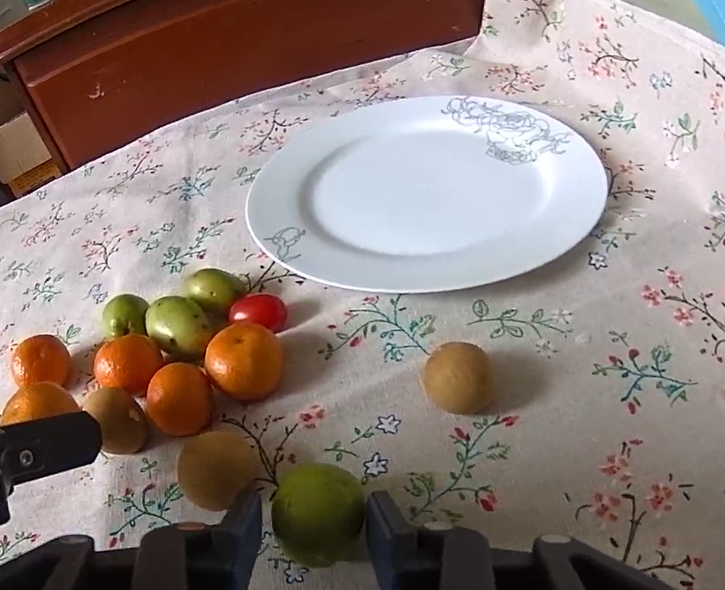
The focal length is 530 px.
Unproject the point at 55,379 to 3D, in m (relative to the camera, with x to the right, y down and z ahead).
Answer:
(-0.157, 0.040, 0.242)

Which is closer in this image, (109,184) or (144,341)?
(144,341)

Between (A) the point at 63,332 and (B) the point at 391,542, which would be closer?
(B) the point at 391,542

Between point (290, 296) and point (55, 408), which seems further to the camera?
point (290, 296)

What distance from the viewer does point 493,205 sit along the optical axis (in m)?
0.284

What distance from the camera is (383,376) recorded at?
8.54 inches

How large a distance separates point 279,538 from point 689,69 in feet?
1.014

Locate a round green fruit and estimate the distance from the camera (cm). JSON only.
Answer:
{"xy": [318, 520], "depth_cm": 12.9}

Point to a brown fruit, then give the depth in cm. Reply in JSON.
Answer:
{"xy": [219, 469], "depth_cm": 17.5}

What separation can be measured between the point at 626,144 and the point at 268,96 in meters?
0.293

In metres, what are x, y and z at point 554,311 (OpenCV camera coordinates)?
(0.084, 0.005, 0.226)

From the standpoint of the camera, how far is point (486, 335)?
8.79 inches

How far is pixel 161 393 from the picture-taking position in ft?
0.659

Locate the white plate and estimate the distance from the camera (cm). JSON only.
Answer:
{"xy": [427, 201], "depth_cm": 29.7}

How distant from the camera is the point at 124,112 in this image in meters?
0.434

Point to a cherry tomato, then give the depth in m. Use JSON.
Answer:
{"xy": [257, 309], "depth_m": 0.241}

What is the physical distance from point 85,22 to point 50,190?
0.533 feet

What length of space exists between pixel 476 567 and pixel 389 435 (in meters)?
0.118

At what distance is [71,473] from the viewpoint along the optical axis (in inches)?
8.11

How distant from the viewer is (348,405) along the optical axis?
208 mm

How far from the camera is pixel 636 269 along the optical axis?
234 millimetres
